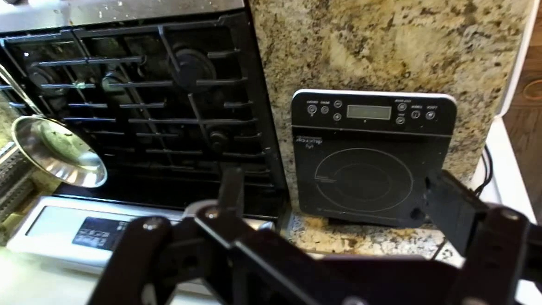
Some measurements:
Estimate how far from the lens the spot at pixel x=238, y=238 is. [cm] Number only.
9.7
I need to know which of the spot at pixel x=245, y=107 and the spot at pixel x=509, y=212 is farther from the camera.
spot at pixel x=245, y=107
Looking at this photo, is the spot at pixel x=308, y=195 farther from the camera than the spot at pixel x=485, y=257? (Y/N)
Y
The spot at pixel x=185, y=160 is less than 52 centimeters from camera, true? (Y/N)
N
What's the depth of the spot at pixel x=191, y=150 in this frame? [cm] Number only.
87.0
